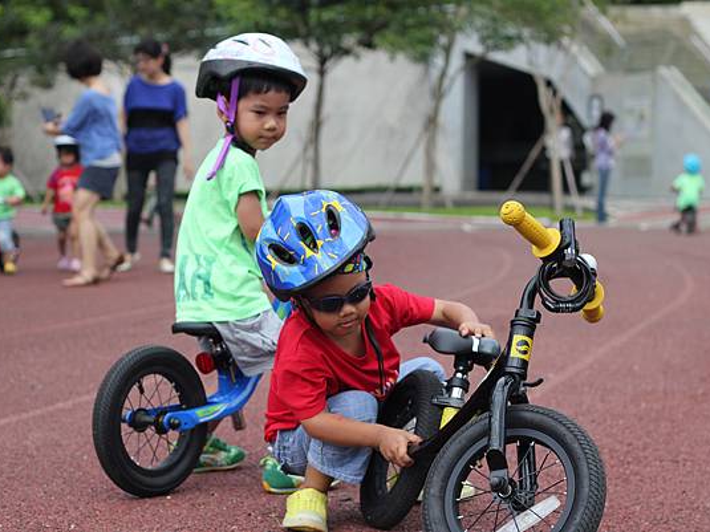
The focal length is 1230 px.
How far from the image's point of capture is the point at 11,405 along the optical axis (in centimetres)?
613

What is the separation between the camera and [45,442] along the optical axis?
5.37 m

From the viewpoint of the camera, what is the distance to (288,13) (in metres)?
22.3

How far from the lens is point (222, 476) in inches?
189

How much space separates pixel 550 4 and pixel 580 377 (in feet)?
53.4

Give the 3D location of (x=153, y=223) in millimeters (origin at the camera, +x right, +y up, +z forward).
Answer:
(-2995, 631, 18340)

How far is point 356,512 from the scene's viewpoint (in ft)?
14.1

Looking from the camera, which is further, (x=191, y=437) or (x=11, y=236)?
(x=11, y=236)

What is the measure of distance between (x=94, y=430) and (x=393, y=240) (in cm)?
1188

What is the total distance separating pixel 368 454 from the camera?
159 inches

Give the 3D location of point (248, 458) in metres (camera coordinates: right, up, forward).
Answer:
(-0.43, -0.79, 5.05)

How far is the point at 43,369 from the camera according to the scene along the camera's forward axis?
7.08 metres

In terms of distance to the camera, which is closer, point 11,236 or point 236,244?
point 236,244

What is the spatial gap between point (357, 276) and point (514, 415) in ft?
2.21

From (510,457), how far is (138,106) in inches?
305

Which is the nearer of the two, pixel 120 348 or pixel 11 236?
pixel 120 348

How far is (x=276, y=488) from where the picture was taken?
14.7ft

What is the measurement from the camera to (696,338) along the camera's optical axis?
27.1 ft

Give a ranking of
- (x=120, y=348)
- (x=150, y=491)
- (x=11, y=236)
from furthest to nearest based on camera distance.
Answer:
(x=11, y=236)
(x=120, y=348)
(x=150, y=491)

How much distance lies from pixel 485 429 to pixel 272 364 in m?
1.32

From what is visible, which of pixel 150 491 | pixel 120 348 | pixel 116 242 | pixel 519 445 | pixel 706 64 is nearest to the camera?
pixel 519 445

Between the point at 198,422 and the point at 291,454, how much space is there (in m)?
0.58

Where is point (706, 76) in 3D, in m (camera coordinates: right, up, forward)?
(8.95, 4.83, 31.37)
